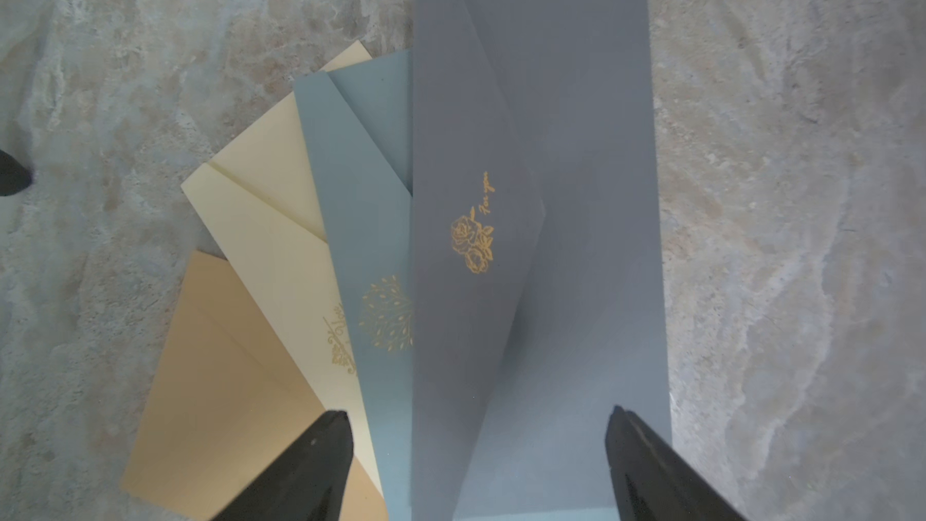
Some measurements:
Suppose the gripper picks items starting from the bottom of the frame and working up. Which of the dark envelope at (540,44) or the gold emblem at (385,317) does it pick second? The dark envelope
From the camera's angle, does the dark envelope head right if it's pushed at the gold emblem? No
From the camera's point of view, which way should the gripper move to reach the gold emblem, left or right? Left
